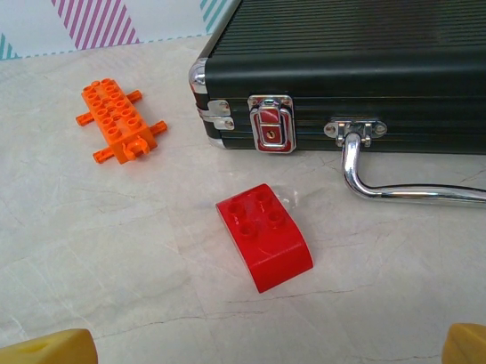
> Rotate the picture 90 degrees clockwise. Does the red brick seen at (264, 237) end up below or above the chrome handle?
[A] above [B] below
[A] above
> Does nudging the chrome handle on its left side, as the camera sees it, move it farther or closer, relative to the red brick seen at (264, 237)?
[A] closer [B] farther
[B] farther
